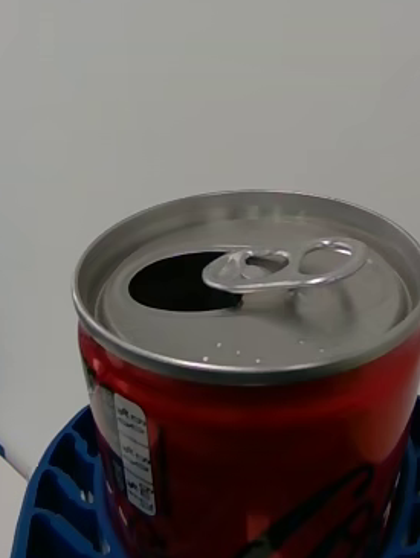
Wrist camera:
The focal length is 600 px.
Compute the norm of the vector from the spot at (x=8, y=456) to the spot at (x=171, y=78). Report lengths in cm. 53.4
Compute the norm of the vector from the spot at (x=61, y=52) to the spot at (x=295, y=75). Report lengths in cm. 22.1
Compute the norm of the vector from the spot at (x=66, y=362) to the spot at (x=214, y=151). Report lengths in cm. 28.9
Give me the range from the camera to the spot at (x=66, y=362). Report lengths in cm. 56.9
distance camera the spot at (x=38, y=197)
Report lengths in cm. 52.5
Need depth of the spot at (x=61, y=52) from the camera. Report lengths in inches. 17.5
